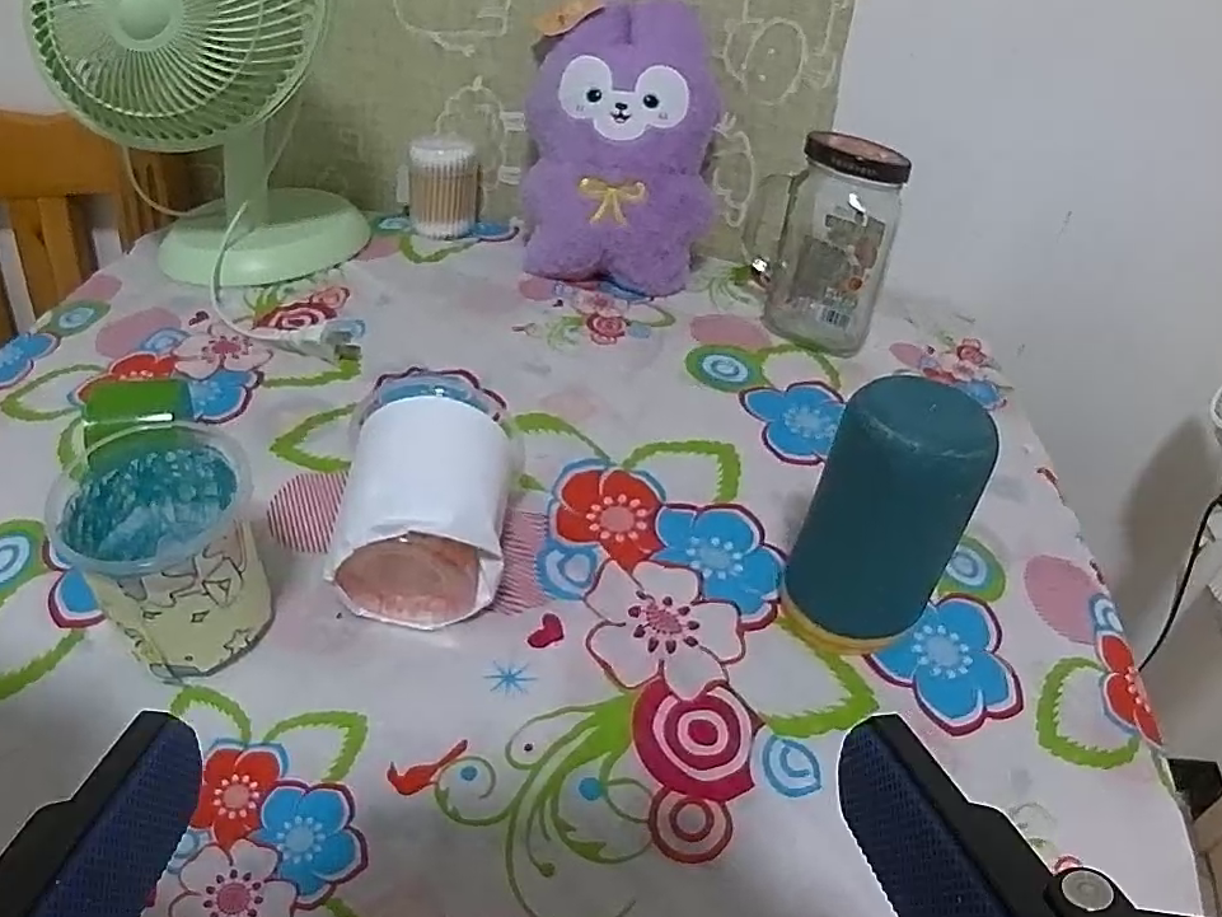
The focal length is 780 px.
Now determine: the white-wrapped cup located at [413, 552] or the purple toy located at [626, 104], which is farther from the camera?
the purple toy
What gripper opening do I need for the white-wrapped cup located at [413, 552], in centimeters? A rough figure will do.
6 cm
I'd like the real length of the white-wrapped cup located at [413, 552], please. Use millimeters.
91 mm
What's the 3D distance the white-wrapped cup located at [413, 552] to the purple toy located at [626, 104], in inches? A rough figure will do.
15 in
